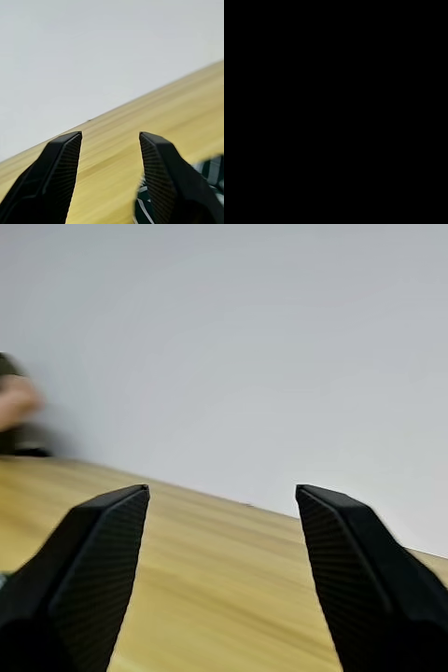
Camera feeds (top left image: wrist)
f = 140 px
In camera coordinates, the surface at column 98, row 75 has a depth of 64.2 centimetres.
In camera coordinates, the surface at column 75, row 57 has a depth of 59.6 centimetres.
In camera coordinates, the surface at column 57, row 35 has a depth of 56.0 centimetres.
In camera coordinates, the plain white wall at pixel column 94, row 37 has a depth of 59.2 centimetres.
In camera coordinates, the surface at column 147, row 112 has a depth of 54.6 centimetres.
